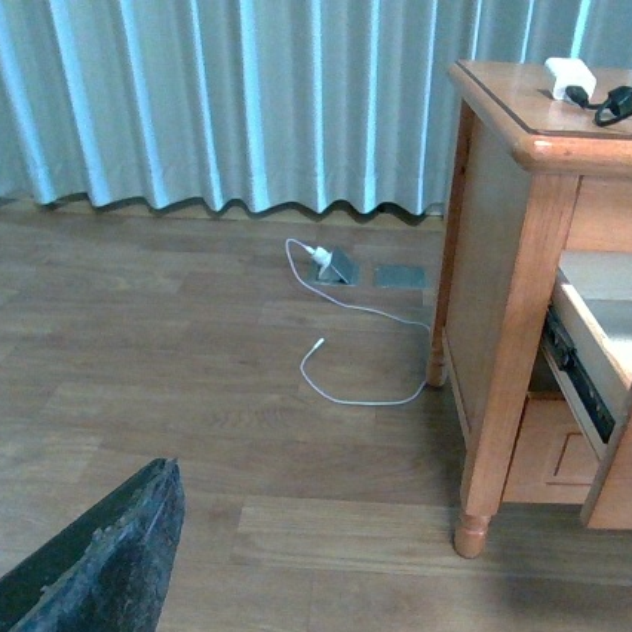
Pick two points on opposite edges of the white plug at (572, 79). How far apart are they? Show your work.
True size ≈ 3.6 cm
Endpoints: (554, 79), (595, 79)
Apparent size = 595 - 554 = 41 px
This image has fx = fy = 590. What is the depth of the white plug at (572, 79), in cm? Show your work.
Depth = focal length * true size / apparent size = 590 * 3.6 / 41 = 51.8 cm
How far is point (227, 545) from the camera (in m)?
0.747
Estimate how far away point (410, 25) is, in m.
1.413
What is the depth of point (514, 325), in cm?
52.1
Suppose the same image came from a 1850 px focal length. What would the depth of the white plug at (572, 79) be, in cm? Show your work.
Depth = focal length * true size / apparent size = 1850 * 3.6 / 41 = 162.4 cm
